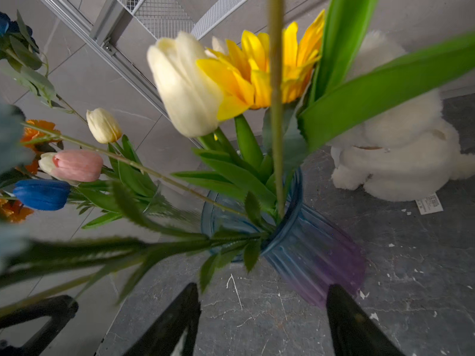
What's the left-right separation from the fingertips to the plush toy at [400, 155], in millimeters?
right: 156
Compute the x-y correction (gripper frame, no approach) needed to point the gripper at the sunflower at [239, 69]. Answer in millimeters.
left: 14; up: 89
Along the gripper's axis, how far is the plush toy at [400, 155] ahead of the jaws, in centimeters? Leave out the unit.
16.0
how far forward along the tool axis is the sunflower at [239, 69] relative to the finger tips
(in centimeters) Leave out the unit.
5.0
